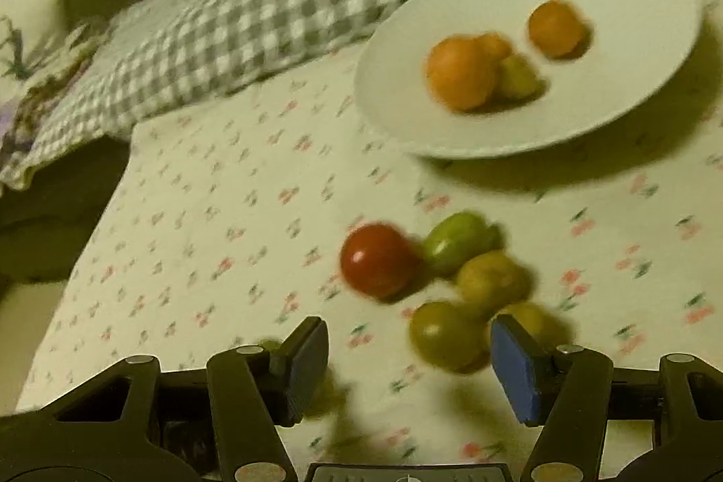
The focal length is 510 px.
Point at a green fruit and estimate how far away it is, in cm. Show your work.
Position in the image: (456, 240)
Edges: (427, 260), (487, 222)
Apparent span = √((487 - 427)² + (260 - 222)²) = 71 px
Real span ≈ 3.2 cm
Depth = focal length × real span / apparent span = 510 × 3.2 / 71 = 23.0 cm
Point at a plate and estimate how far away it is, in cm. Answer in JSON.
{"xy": [640, 4], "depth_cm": 26.2}
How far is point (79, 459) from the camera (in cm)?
5.1
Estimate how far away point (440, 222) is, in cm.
25.9
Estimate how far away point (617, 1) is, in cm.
27.9
